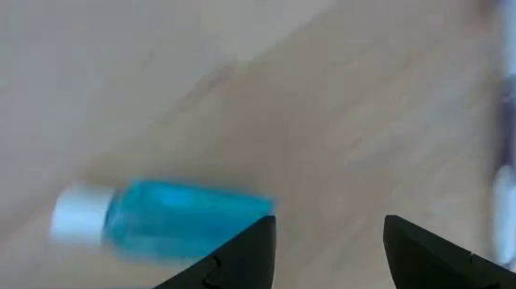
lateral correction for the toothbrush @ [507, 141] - right
